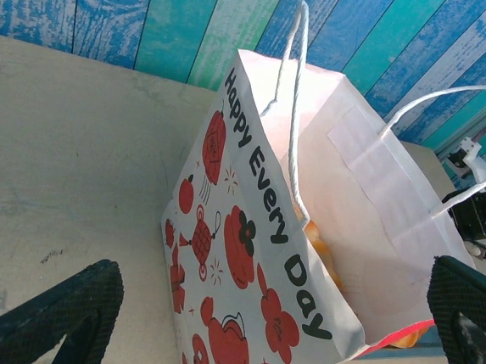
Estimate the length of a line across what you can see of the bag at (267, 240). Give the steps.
True span ≈ 28.0 cm
Opposite edges: (174, 315), (396, 139)
Span in the image = √((396 - 174)² + (315 - 139)²) = 283 px
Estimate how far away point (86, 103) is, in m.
0.476
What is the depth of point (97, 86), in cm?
50.7
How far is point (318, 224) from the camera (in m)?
0.350
